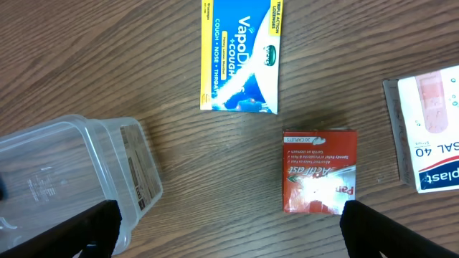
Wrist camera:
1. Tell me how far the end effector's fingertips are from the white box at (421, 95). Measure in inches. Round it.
8 in.
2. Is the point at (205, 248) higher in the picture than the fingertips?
No.
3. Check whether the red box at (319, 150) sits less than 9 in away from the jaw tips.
Yes.
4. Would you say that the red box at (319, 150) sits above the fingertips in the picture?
Yes.
